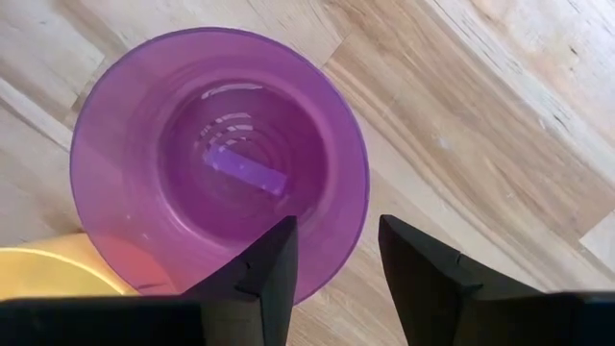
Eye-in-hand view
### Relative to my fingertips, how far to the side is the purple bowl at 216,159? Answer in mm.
left 64 millimetres

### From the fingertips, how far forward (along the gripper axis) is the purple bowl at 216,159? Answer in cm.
6.5 centimetres

